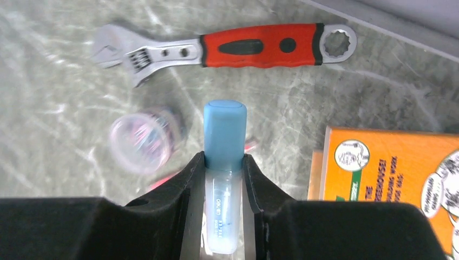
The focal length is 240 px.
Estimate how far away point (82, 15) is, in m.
0.252
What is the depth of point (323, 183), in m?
0.175
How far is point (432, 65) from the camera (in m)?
0.189
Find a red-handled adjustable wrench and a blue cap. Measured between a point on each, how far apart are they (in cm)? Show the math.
Red-handled adjustable wrench: pixel (216, 51), depth ≈ 21.3 cm
Blue cap: pixel (224, 130), depth ≈ 12.8 cm
Offset in the image plane ≈ 7.2 cm
Depth offset = 21.3 - 12.8 = 8.5 cm
Straight-line distance = √(offset in the image plane² + depth offset²) = √(7.2² + 8.5²) = 11.1 cm
